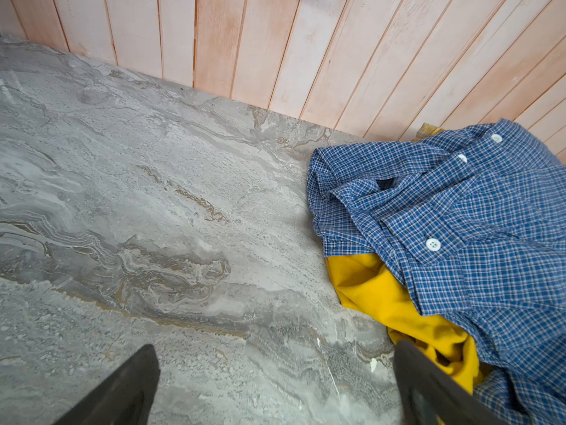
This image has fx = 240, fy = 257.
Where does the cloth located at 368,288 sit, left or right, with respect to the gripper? right
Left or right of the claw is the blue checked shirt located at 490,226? right
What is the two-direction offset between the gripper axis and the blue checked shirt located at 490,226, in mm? right: 217 mm / down: 25 mm
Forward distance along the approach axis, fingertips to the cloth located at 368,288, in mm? 119 mm
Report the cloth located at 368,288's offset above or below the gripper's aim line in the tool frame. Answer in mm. down: 76 mm
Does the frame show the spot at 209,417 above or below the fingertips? below
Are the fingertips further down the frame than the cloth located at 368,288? yes
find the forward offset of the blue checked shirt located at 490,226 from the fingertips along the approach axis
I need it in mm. 144 mm
